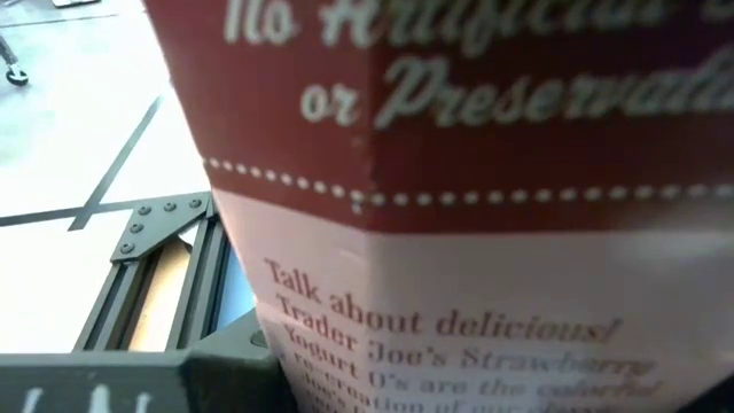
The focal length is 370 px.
What's the depth to point <265, 72>?
Answer:
4.3 cm from the camera.
What's the depth to point <373, 319>?
Answer:
It's 5.3 cm away.
quick check: point <705, 207> or point <164, 272> closer to cam?
Answer:
Closer: point <705, 207>
depth of point <281, 327>
Answer:
About 6.0 cm.
Which sits further from the lens, point <445, 363> or point <162, 282>?
Answer:
Point <162, 282>.
If you measured straight from point <281, 327> to point <705, 207> with a ruler, what would you get?
Answer:
roughly 5.9 cm
Tell me how far it is between point <373, 319> and point <162, 282>.
Answer:
Looks like 22.8 cm.
